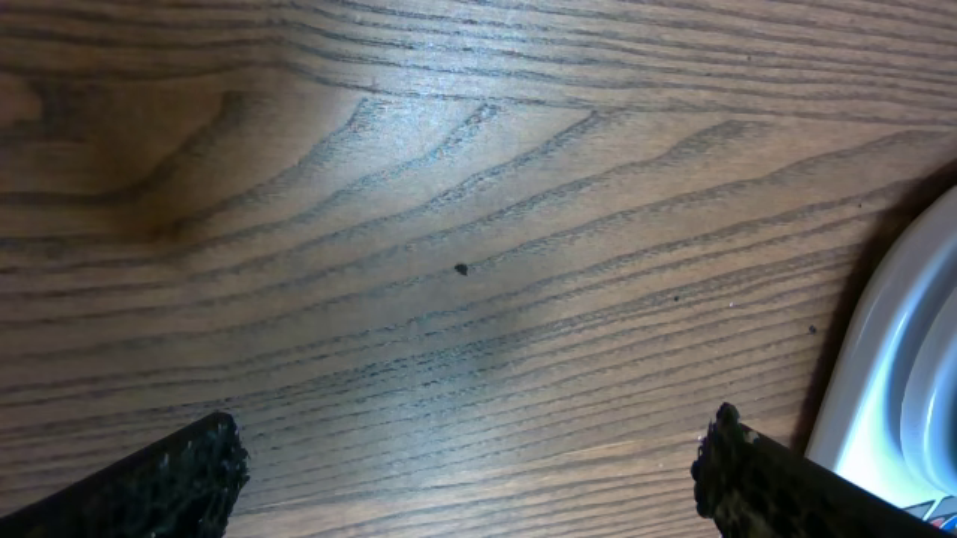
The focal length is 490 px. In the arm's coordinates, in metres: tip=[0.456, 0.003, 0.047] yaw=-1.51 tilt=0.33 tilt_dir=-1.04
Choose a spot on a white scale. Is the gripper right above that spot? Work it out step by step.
White scale: pixel (885, 426)
Spot straight below the gripper: (424, 329)
Gap right in the image ≈ 0.189 m
Gap up in the image ≈ -0.060 m
Image right, in the arm's axes = (cos(yaw), sin(yaw)) = (cos(-1.51), sin(-1.51)) = (0.061, -0.998)
Image up, in the arm's axes = (-sin(yaw), cos(yaw)) = (0.998, 0.061)
Move = gap right * image right + gap up * image up = 0.189 * (0.061, -0.998) + (-0.060) * (0.998, 0.061) = (-0.048, -0.192) m
New position = tip + move = (0.456, 0.003) + (-0.048, -0.192) = (0.408, -0.189) m
Distance to move = sqrt((-0.048)^2 + (-0.192)^2) = 0.198 m
Lined up (within 0.02 m)? 0.198 >= 0.02, so no
